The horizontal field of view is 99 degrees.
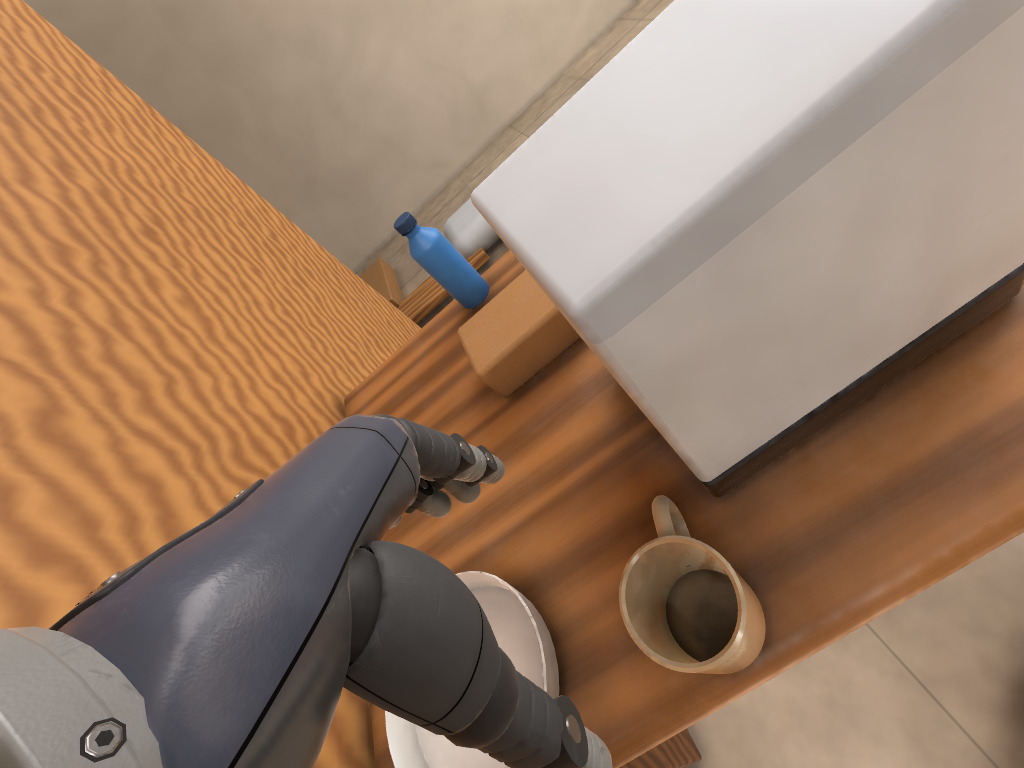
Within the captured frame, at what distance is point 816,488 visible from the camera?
0.301m

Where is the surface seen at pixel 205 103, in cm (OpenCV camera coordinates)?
(-160.9, -147.2, 229.3)

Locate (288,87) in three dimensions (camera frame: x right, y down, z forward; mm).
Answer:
(-1210, -1605, 2365)

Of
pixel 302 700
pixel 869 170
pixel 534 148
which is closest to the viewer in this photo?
pixel 302 700

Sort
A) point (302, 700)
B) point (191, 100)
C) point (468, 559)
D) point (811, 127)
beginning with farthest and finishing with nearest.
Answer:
point (191, 100) > point (468, 559) > point (811, 127) > point (302, 700)

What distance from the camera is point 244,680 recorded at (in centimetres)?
6.1

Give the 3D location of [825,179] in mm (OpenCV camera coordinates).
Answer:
(123, -80, 172)

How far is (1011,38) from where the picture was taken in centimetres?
16.0

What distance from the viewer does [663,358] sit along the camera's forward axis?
20.6 centimetres

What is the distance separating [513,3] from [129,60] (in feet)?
6.488

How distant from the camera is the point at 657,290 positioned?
0.585ft

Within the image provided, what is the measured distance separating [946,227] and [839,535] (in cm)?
18.7

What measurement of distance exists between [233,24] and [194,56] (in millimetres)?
252

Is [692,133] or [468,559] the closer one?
[692,133]

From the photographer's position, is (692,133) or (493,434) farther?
(493,434)

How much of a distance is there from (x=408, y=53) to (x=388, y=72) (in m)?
0.151

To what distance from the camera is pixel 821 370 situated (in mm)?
262

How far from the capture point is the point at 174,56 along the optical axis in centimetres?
215.1

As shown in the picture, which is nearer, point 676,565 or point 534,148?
point 534,148

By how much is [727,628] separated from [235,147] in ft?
10.231

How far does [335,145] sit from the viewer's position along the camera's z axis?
2.597m

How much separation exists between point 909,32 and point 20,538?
54.5 centimetres

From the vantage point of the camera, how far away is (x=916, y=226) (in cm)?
20.9
